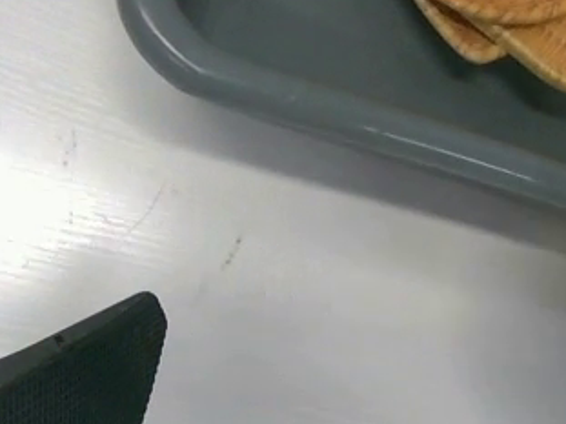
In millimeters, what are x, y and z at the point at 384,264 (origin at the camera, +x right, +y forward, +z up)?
(66, 459, -34)

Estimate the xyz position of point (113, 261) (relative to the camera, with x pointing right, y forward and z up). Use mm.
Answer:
(-93, 419, -28)

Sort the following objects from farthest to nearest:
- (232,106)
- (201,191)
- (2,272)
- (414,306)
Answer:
(414,306)
(201,191)
(2,272)
(232,106)

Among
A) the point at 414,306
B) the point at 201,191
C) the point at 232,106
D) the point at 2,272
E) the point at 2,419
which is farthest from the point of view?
the point at 414,306

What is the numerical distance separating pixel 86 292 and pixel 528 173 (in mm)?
248

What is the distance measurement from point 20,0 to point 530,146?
330 mm

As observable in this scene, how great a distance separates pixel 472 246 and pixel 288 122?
0.218m

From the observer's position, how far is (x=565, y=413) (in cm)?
48.6

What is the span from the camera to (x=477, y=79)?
481mm

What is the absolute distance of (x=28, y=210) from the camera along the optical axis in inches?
16.15

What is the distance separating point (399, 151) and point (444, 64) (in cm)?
18.2

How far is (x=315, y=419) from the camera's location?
441 millimetres

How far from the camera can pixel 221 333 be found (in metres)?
0.430

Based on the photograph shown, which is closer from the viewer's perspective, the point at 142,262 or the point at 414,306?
the point at 142,262

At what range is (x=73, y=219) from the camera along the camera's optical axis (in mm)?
415

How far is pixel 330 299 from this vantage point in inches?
17.65

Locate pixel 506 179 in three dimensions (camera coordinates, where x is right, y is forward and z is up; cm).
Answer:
(10.6, 32.8, 1.6)

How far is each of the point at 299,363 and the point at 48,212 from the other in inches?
6.59

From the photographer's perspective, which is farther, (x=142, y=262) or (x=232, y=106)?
(x=142, y=262)

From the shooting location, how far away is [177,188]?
1.411ft

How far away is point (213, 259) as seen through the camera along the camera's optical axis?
43.2 cm

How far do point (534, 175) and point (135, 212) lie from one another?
224 millimetres

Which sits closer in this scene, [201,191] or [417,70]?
[201,191]
